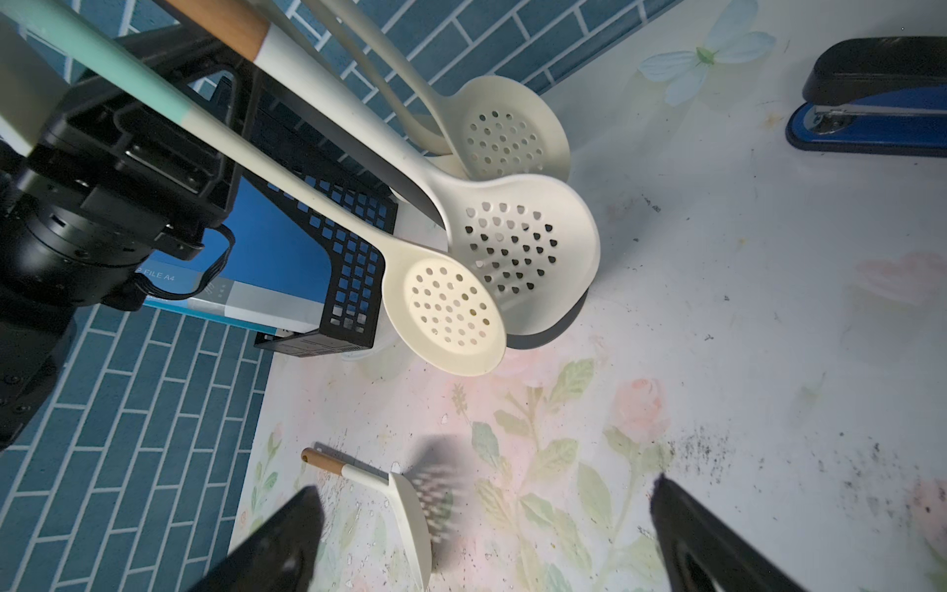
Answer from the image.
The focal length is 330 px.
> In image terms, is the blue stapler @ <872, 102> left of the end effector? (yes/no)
no
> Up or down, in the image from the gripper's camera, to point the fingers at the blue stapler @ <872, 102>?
up
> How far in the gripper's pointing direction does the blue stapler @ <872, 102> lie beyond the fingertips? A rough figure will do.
8 inches
